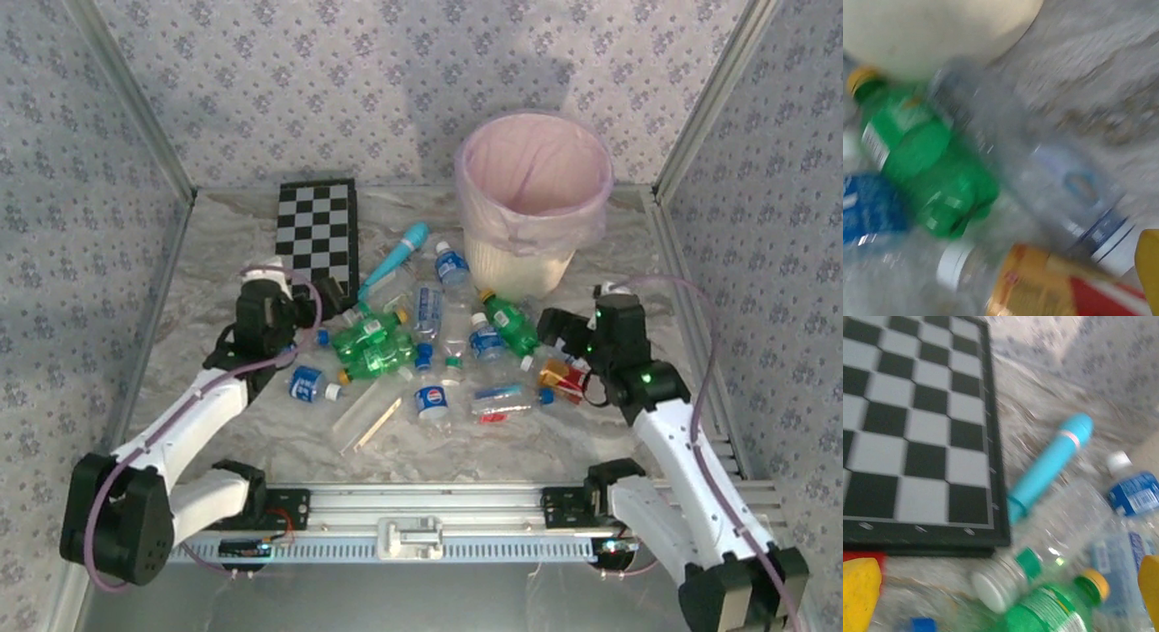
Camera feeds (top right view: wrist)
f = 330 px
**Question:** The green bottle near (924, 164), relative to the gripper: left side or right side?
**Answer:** Left for the green bottle near (924, 164).

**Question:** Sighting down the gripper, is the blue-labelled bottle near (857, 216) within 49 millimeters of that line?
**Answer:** No.

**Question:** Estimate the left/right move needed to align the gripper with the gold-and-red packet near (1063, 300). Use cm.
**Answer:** Looks like 4.9 centimeters to the right.

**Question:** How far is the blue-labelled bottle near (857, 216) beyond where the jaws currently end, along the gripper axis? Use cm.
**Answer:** About 10.8 centimeters.

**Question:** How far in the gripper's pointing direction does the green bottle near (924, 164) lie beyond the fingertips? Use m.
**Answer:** It's 0.123 meters.

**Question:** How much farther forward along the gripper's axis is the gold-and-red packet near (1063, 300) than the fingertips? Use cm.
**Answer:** The gold-and-red packet near (1063, 300) is 4.9 centimeters ahead.

